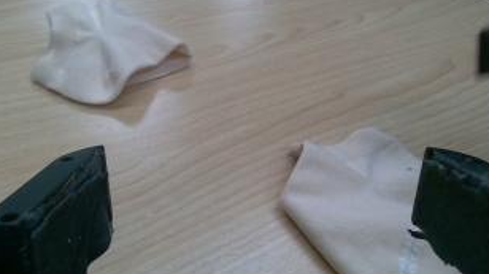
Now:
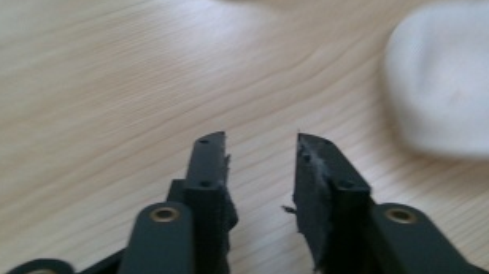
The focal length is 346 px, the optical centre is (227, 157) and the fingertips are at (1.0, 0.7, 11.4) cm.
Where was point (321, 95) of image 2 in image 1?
[140, 199]
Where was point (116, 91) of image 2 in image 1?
out of view
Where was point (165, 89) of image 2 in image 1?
out of view
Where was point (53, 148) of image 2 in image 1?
out of view
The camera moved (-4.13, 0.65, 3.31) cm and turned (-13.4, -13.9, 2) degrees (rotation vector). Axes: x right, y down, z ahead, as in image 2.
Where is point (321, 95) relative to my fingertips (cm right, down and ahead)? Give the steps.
Same point in image 1: (140, 199)
Lens distortion: small
Corrected for the turn = (140, 199) rotated by (13.4, 13.9, -2) degrees = (226, 119)
Shift in x = 226 − 321 = -95 px
Pixels from centre = 226 − 227 = -1 px
Depth = (focal length × move right − pixels from centre × move ahead) / shift = (346 × (-4.13) − (-1) × 3.31) / (-95) = (-1428.98 − (-3.31)) / (-95) = -1425.67 / (-95) = 15.0 cm
Right of the camera = (x − centre x) × depth / focal length = (321 − 227) × 15.0 / 346 = 4.1 cm
Down from the camera = (y − centre y) × depth / focal length = (95 − 157) × 15.0 / 346 = -2.7 cm
From the fingertips = (right, down, depth) − fingertips = (4.1, -2.7, 15.0) − (1.0, 0.7, 11.4) = (3.1, -3.4, 3.6) cm
Would the fingertips close on that exact spot? no
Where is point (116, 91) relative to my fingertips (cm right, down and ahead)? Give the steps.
Same point in image 1: out of view, so can't triangulate
Depth ≈ 16.6 cm
Right of the camera = (x − centre x) × depth / focal length = (116 − 227) × 16.6 / 346 = -5.3 cm
Down from the camera = (y − centre y) × depth / focal length = (91 − 157) × 16.6 / 346 = -3.2 cm
From the fingertips = (right, down, depth) − fingertips = (-5.3, -3.2, 16.6) − (1.0, 0.7, 11.4) = (-6.3, -3.9, 5.2) cm
Would the fingertips close on that exact spot? no
